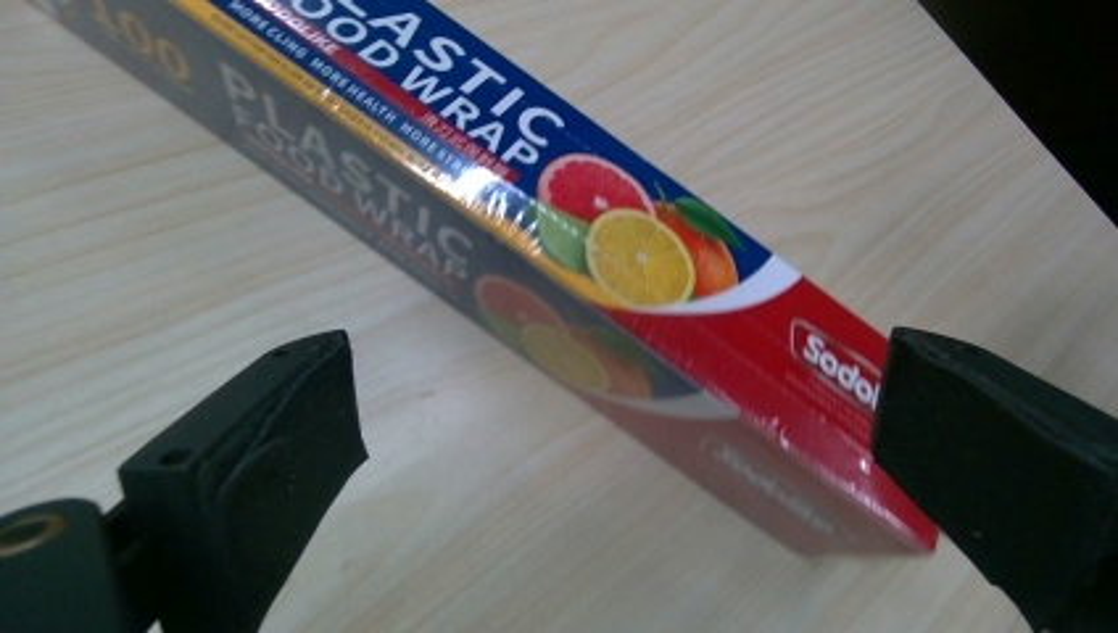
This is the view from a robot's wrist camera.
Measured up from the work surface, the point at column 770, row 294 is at 5 cm.
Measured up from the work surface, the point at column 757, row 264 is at 5 cm.
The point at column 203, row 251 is 0 cm above the work surface.
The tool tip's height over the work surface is 7 cm.
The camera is 18 cm above the work surface.
